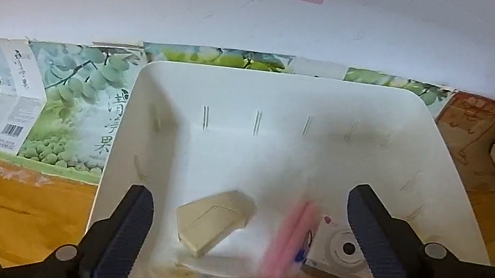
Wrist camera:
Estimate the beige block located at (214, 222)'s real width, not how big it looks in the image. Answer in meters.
0.04
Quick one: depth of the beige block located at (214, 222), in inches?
10
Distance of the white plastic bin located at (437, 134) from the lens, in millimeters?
280
